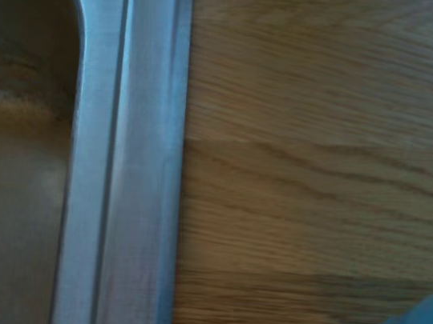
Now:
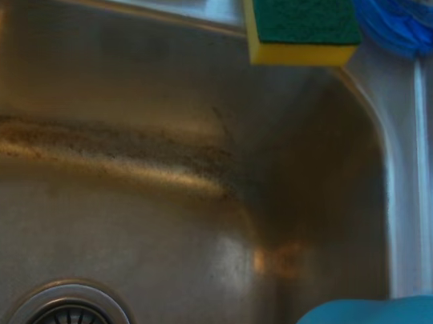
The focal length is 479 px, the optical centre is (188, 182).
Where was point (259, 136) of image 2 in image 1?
[35, 36]
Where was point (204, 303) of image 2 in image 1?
[37, 247]
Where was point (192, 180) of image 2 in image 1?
[15, 106]
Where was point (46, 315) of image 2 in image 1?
out of view
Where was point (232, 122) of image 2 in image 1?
out of view
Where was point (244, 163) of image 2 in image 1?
[55, 76]
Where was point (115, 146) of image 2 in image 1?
out of view
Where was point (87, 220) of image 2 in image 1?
out of view
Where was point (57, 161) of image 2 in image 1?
out of view
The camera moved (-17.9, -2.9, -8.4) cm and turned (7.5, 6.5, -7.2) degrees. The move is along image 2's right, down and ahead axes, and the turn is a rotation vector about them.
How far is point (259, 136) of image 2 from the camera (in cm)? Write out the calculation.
In image 1: (35, 36)
Lens distortion: small
With the camera's turn undone = (35, 36) rotated by (-7.5, -6.5, 7.2) degrees = (-5, 76)
Shift in x = -5 - 259 = -264 px
Pixels from centre = -5 - 188 = -193 px
Depth = (focal length * move right - pixels from centre * move ahead) / shift = (479 * (-17.9) - (-193) * (-8.4)) / (-264) = (-8574.1 - 1621.2) / (-264) = -10195.3 / (-264) = 38.6 cm
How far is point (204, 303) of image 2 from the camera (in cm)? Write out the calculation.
In image 1: (37, 247)
Lens distortion: small
With the camera's turn undone = (37, 247) rotated by (-7.5, -6.5, 7.2) degrees = (-42, 292)
Shift in x = -42 - 204 = -246 px
Pixels from centre = -42 - 188 = -230 px
Depth = (focal length * move right - pixels from centre * move ahead) / shift = (479 * (-17.9) - (-230) * (-8.4)) / (-246) = (-8574.1 - 1932) / (-246) = -10506.1 / (-246) = 42.7 cm
